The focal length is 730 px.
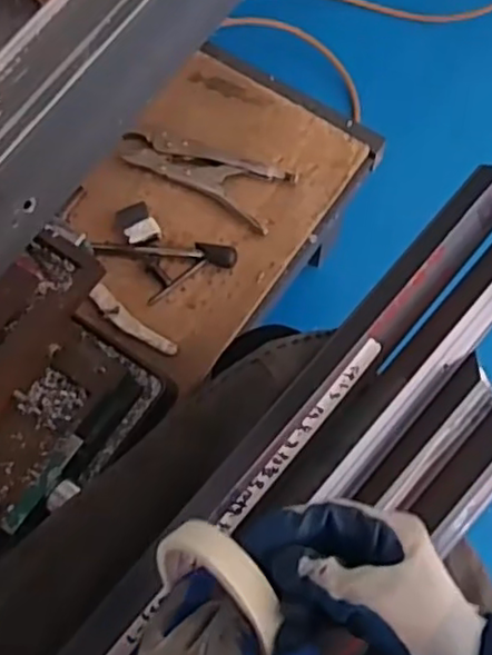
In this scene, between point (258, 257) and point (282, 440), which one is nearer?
point (282, 440)

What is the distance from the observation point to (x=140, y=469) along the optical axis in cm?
62.2

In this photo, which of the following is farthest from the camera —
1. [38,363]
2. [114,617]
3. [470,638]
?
[38,363]

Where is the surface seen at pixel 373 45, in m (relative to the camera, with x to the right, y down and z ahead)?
(0.257, -0.572, 1.491)

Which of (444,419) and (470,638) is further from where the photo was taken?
(444,419)

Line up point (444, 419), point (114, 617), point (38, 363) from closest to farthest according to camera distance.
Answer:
1. point (114, 617)
2. point (444, 419)
3. point (38, 363)

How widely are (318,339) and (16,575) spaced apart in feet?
1.055

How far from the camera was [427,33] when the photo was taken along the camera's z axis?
1484mm

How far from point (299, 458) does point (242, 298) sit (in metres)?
0.267

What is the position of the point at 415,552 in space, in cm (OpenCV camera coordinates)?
(8.7, 11.6, 38.0)

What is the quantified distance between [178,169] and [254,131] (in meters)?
0.110

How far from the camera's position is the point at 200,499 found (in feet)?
1.867

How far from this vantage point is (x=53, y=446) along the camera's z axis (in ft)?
2.248

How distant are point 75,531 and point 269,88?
0.585m

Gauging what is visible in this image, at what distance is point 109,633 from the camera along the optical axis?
1.763 ft

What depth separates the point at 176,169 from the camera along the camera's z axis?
2.801 ft

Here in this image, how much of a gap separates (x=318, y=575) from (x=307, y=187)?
0.569 meters

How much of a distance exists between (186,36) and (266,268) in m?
0.286

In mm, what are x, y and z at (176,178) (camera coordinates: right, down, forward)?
(-82, -174, 856)

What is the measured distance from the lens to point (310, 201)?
0.858 metres

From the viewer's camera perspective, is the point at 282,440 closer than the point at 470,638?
No

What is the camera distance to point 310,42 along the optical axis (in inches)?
49.46

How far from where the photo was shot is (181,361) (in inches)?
31.38
